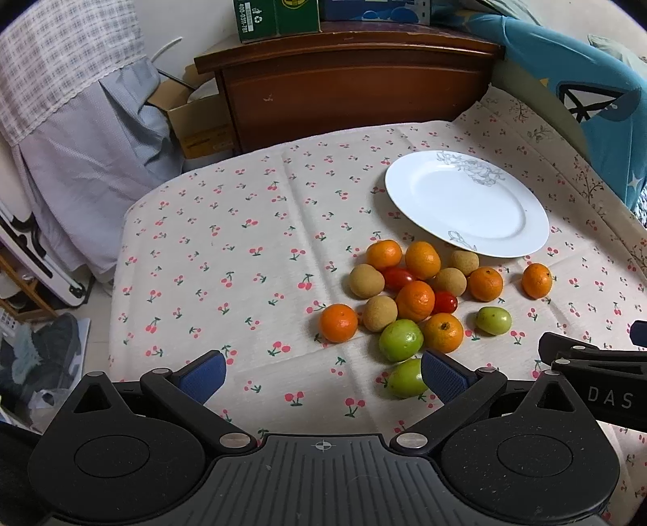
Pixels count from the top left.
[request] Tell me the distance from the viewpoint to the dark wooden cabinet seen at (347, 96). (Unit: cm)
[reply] 41.4 cm.
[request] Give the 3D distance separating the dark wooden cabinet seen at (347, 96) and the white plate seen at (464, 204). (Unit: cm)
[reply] 25.8 cm.
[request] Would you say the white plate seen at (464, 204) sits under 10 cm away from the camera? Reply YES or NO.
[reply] NO.
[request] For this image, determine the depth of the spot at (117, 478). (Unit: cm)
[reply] 4.0 cm.
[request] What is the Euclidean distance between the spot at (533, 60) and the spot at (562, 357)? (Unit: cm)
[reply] 43.9 cm.
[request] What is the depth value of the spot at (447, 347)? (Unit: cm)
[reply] 20.6 cm.
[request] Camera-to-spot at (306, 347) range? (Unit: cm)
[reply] 23.4 cm.
